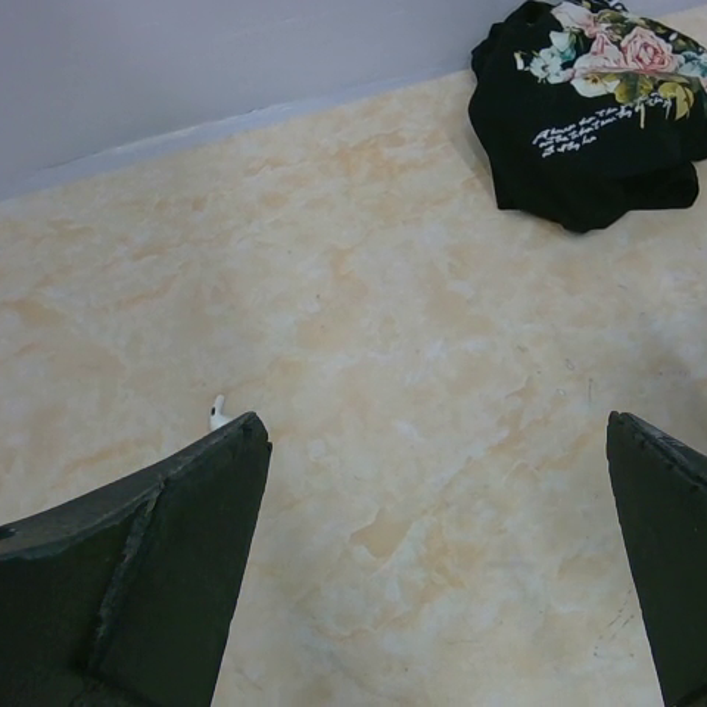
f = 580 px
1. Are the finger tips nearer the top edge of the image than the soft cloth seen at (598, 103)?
no
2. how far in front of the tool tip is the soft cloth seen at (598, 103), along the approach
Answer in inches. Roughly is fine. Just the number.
16
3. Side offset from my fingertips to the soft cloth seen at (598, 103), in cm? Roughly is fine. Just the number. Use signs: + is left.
-14
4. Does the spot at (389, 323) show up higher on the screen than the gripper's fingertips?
yes
